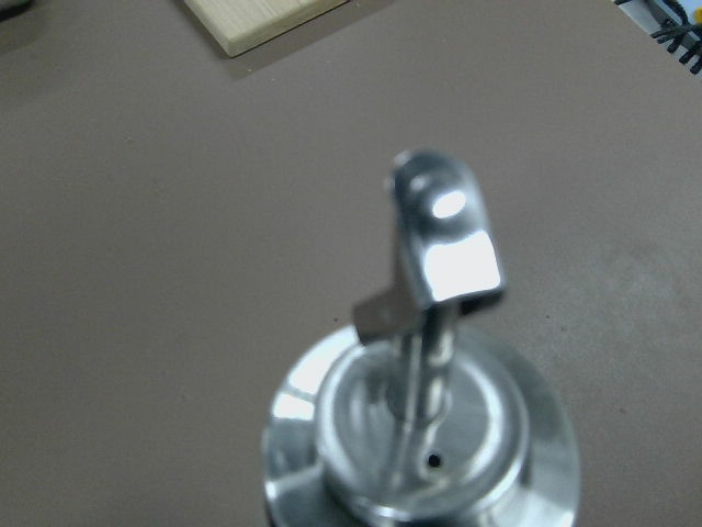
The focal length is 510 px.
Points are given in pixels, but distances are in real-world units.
**Question:** How much distance lies between pixel column 202, row 21 and pixel column 9, row 299, point to point? Tell me briefly.
**Answer:** Close to 235 millimetres.

**Question:** Work out how far pixel column 473, row 35 is from the camera's viewpoint. Tell me briefly.
**Answer:** Roughly 395 millimetres from the viewpoint.

**Question:** In this picture, how far from the camera is pixel column 255, row 374? Tell me briefly.
**Answer:** Looks like 287 millimetres.

**Question:** Tell me how far into the scene pixel column 9, row 299 sits, measured from the camera. Tell me briefly.
**Answer:** Roughly 294 millimetres from the viewpoint.

**Question:** Pixel column 255, row 374 from pixel column 473, row 35, distance? Tell me briefly.
**Answer:** Roughly 303 millimetres.

